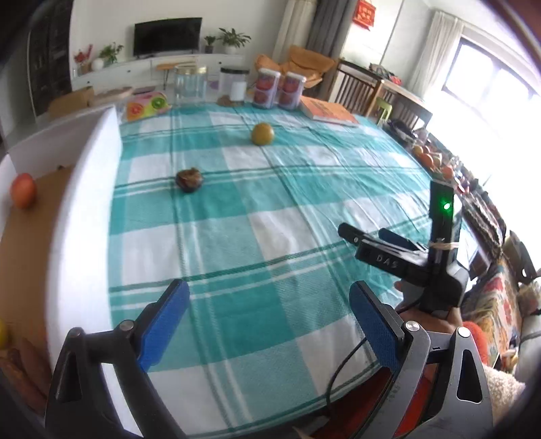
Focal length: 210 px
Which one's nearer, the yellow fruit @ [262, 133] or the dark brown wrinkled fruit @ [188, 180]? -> That would be the dark brown wrinkled fruit.
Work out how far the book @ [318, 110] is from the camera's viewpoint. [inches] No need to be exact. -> The depth is 23 inches.
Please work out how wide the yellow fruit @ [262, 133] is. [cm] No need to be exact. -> I'd put it at 5 centimetres.
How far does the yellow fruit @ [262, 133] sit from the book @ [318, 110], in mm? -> Approximately 316 millimetres.
